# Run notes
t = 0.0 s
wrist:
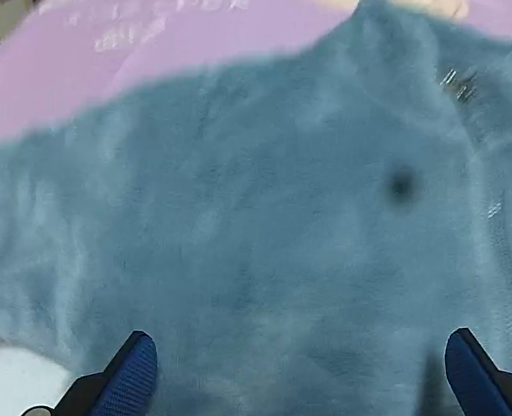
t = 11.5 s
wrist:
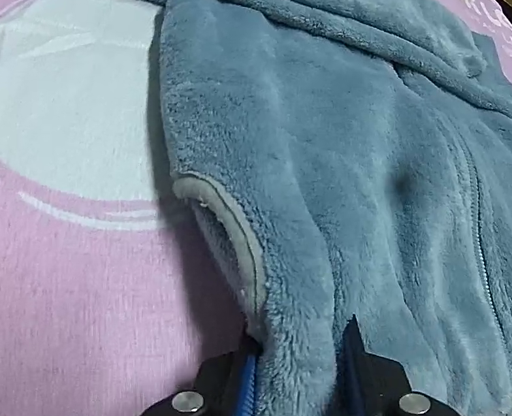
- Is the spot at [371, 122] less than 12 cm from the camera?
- No.
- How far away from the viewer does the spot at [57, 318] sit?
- 10.2 cm.
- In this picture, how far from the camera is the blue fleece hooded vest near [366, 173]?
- 15.2 cm.
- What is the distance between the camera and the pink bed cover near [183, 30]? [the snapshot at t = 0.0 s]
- 28.5 cm.
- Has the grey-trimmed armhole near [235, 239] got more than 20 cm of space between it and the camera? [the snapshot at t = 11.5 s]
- No.
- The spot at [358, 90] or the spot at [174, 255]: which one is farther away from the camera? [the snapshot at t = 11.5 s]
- The spot at [358, 90].
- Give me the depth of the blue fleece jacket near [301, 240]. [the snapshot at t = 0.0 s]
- 14.7 cm.
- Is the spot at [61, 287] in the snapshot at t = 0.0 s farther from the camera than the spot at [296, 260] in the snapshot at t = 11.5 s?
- Yes.
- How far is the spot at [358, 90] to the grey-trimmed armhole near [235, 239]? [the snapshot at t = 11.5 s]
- 12.1 cm.
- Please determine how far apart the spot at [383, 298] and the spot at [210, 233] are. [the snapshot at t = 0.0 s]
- 6.7 cm.
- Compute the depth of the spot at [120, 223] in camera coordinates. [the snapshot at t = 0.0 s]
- 15.5 cm.
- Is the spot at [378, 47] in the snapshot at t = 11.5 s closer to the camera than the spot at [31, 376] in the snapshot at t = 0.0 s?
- No.
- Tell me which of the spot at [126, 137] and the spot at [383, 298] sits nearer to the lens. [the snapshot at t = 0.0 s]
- The spot at [383, 298].
